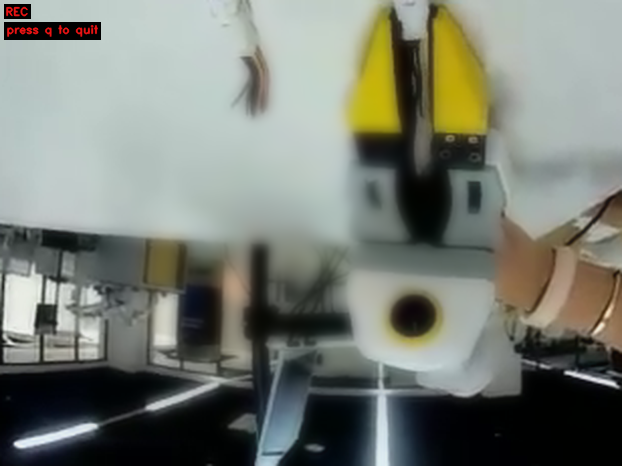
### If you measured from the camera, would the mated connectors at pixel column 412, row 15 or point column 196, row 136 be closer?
The mated connectors at pixel column 412, row 15.

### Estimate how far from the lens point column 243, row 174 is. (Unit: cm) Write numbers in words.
Thirty-four centimetres.

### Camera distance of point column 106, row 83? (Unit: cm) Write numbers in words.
Twenty centimetres.

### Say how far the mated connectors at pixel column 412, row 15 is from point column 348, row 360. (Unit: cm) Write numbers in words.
Five hundred thirty-two centimetres.

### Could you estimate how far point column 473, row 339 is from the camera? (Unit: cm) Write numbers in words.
Twenty centimetres.

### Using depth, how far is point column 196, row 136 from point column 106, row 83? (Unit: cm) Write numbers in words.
Eight centimetres.

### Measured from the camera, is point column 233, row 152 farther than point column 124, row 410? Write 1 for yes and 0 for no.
0

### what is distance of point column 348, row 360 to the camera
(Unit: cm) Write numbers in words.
Five hundred sixteen centimetres.

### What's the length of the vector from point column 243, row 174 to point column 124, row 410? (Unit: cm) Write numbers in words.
Five hundred sixty-two centimetres.

